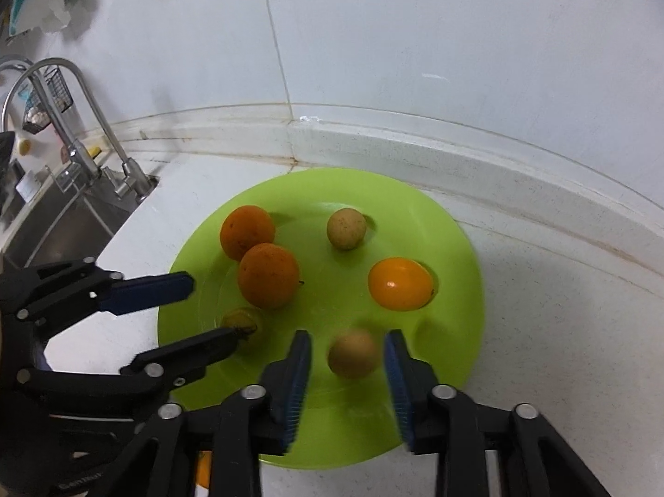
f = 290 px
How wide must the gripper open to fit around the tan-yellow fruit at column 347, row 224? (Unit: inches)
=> My estimate is 1.0 inches.
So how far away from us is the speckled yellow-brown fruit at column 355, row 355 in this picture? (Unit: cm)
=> Around 12.6 centimeters.
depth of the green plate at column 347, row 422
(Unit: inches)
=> 5.0 inches.
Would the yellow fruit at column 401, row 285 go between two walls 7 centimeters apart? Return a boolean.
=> True
